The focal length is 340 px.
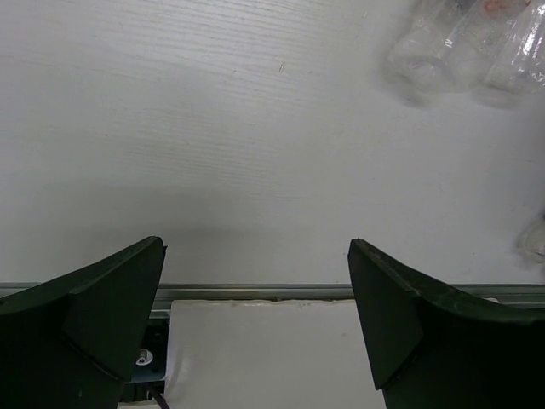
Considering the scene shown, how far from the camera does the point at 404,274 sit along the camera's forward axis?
0.325 feet

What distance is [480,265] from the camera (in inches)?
15.75

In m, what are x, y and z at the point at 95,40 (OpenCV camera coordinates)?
(-0.121, -0.118, 0.234)

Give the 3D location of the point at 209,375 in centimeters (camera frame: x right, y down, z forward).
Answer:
(-5.9, 17.7, 35.2)

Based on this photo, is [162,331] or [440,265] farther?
[440,265]

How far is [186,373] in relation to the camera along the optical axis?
0.34 meters

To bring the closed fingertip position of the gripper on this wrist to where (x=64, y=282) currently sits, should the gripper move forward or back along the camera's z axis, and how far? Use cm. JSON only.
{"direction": "back", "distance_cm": 5.7}

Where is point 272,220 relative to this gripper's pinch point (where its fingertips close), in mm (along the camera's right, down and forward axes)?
(11, -5, 165)

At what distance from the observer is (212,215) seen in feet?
0.98

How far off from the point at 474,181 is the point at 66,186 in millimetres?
393

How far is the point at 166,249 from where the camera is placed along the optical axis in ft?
0.98

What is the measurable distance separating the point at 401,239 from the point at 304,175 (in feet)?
0.45

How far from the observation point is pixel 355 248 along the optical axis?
0.456ft

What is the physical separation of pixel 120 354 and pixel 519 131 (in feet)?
1.36

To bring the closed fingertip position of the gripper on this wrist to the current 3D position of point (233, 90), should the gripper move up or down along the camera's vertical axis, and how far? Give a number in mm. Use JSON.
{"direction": "up", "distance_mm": 110}

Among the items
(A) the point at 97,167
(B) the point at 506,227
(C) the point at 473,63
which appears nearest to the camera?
(A) the point at 97,167

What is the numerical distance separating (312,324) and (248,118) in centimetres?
22.7

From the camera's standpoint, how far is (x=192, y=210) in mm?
293

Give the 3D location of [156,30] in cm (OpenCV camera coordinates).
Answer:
(-8.0, -12.9, 24.1)

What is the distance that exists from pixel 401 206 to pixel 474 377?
0.30 metres

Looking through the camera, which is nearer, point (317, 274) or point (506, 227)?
point (317, 274)

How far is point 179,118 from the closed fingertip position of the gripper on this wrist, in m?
0.16

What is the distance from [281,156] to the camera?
295mm

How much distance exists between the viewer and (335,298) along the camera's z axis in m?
0.36

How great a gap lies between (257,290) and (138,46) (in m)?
0.24

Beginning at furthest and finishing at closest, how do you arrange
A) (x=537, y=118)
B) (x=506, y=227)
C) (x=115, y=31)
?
(x=506, y=227) > (x=537, y=118) > (x=115, y=31)

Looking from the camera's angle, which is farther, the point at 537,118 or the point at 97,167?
the point at 537,118
